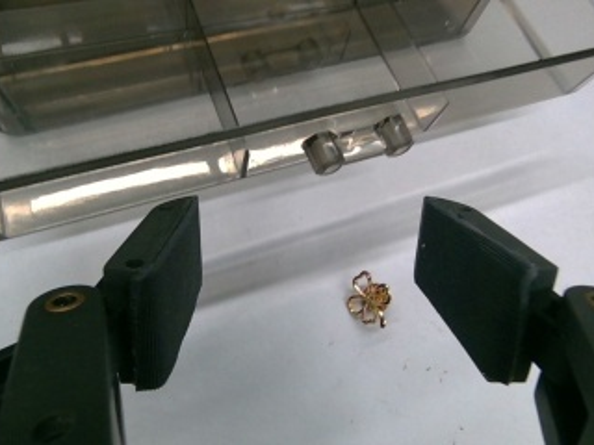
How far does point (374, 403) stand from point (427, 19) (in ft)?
0.587

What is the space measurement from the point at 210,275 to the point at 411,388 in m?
0.085

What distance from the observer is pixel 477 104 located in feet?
0.486

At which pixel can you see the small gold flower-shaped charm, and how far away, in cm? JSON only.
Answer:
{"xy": [368, 301], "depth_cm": 15.3}

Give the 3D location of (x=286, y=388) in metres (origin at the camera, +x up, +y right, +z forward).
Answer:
(-0.058, -0.004, 0.140)

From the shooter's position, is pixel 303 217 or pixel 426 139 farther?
pixel 426 139

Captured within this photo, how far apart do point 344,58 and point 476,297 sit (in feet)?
0.477

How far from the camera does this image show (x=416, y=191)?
0.598ft

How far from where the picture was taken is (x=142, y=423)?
0.423 feet

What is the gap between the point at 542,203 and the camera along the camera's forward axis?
191 mm

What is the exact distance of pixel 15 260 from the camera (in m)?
0.143

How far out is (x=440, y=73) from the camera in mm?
209

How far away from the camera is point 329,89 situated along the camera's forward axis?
194mm

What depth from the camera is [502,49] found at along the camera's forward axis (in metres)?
0.224

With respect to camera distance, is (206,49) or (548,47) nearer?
(206,49)

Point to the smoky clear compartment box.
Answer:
(262, 101)

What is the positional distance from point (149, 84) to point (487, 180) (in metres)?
0.160

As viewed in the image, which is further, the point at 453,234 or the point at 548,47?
the point at 548,47

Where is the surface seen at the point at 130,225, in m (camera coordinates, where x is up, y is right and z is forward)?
(-0.001, -0.065, 0.156)
